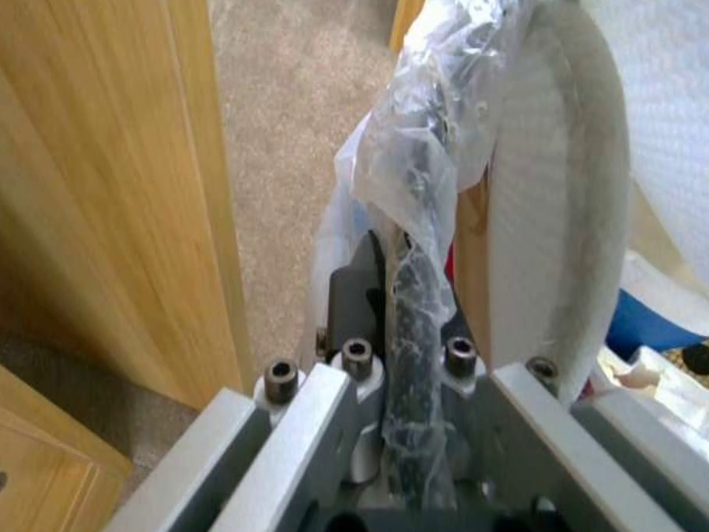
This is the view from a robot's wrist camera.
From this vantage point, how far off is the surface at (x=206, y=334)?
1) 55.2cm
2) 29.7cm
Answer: 2)
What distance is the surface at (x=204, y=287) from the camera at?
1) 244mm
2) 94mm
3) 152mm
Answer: 1)
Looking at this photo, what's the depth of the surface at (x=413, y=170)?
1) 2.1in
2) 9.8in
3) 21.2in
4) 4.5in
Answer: 4)
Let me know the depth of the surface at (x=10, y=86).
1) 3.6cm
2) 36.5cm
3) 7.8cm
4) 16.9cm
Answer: 4)
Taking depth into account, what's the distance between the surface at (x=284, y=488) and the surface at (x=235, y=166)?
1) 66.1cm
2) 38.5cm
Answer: 1)
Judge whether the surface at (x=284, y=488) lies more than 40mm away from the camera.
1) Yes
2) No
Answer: 1)
